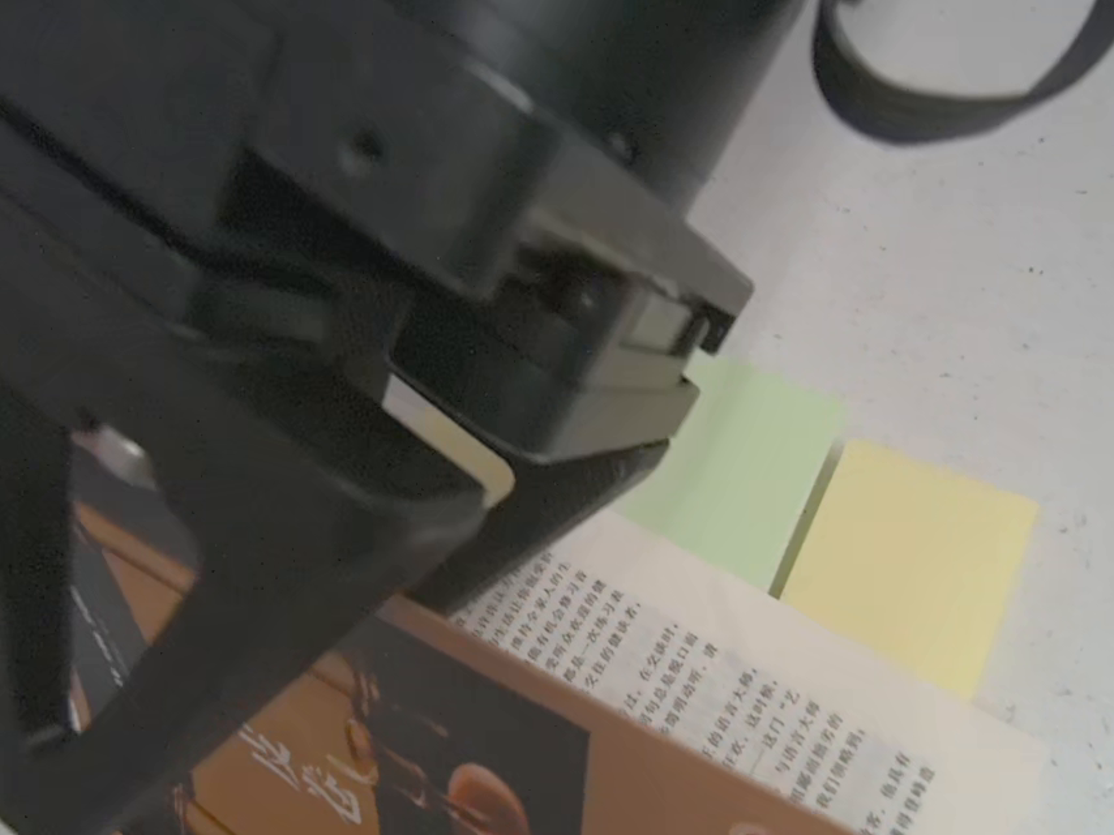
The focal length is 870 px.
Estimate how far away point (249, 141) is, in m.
0.062
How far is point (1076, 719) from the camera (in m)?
0.209
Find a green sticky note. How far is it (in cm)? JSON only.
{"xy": [737, 471], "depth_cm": 25.1}
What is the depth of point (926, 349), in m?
0.256
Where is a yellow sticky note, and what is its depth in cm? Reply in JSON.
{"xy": [904, 553], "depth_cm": 23.2}
